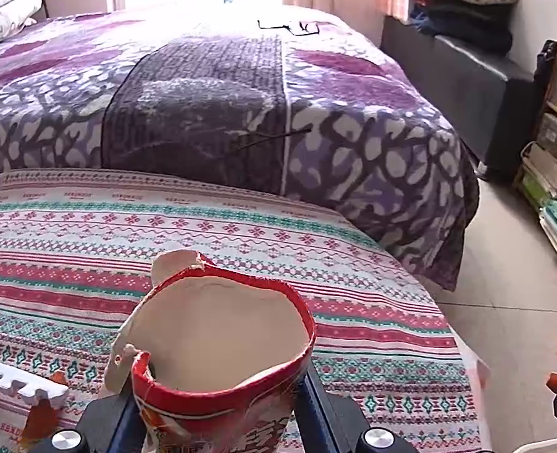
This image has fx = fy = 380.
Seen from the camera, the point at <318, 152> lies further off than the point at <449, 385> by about 0.22m.
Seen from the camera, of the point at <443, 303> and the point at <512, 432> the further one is the point at <443, 303>.
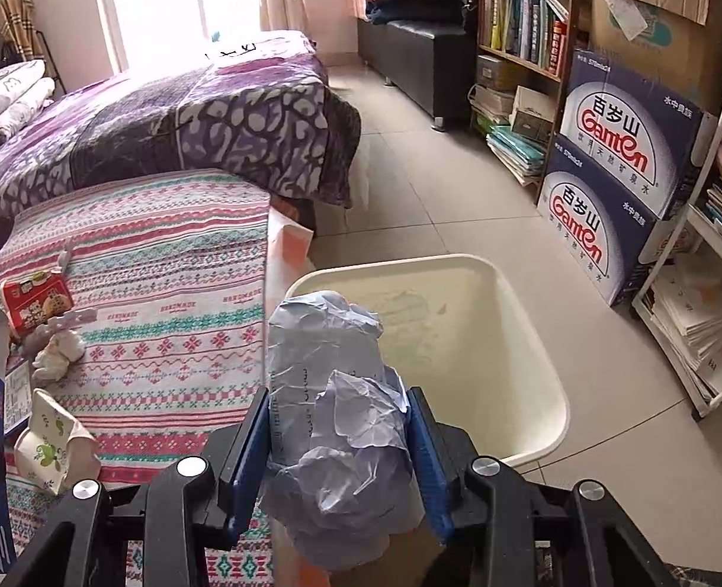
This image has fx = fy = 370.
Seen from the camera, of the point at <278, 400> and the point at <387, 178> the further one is the point at <387, 178>.
